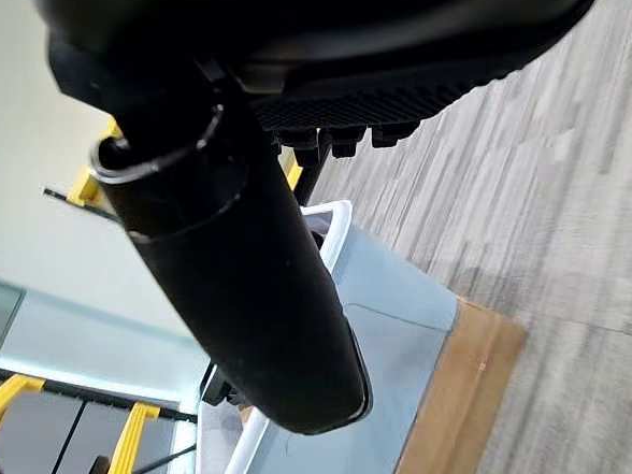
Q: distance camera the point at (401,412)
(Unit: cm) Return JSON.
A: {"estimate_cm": 53.1}
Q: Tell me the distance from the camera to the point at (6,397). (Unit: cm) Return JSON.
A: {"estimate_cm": 94.1}
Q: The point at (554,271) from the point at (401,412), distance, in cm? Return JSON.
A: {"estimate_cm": 39.2}
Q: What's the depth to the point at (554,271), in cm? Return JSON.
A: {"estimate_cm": 61.3}
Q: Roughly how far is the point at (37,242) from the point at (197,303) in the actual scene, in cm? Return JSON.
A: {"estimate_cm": 277.8}
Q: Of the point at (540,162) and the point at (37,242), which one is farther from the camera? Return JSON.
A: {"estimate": "point at (37,242)"}
